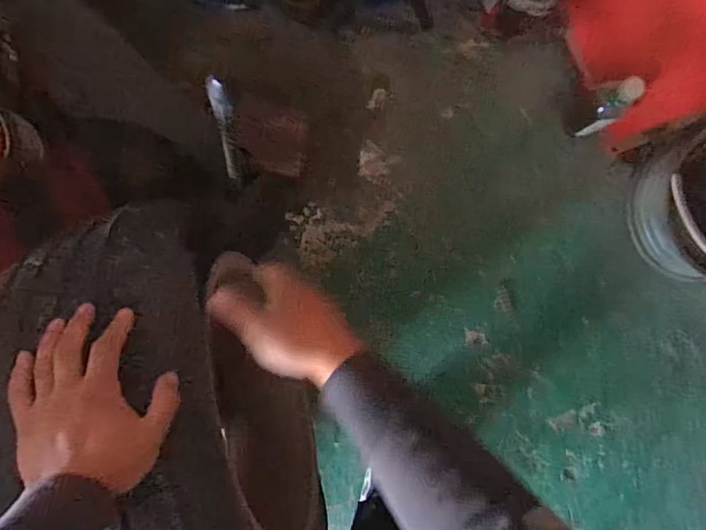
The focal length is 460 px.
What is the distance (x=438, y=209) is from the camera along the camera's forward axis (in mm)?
1106

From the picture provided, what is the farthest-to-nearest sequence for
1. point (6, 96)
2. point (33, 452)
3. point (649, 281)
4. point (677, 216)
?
point (649, 281) → point (677, 216) → point (6, 96) → point (33, 452)

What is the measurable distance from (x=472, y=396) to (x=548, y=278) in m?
0.334

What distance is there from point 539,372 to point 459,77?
728 mm

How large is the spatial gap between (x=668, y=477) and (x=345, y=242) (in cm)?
98.0

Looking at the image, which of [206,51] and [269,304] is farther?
[206,51]

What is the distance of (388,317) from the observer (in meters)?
1.077

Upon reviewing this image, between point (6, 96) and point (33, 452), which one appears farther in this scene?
point (6, 96)

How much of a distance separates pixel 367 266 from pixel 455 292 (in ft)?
0.727

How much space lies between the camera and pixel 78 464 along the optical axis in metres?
0.393

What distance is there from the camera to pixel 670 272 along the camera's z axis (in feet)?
3.158

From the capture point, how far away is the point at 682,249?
36.81 inches

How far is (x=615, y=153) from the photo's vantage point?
1.026 metres

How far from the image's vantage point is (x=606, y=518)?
3.471 feet

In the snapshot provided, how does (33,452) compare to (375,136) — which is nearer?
(33,452)

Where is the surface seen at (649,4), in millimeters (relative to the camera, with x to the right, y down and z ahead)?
(607, -534, 881)

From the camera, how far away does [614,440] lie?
3.491ft

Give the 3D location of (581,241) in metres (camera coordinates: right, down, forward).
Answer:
(0.574, -0.060, 1.097)

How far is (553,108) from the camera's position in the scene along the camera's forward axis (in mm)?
1061

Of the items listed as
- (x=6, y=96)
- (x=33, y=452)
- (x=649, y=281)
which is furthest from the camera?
(x=649, y=281)

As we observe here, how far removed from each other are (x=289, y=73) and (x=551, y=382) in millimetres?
927

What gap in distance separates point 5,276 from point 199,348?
0.225m

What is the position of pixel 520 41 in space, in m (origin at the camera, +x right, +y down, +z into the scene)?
(0.379, -0.503, 1.000)
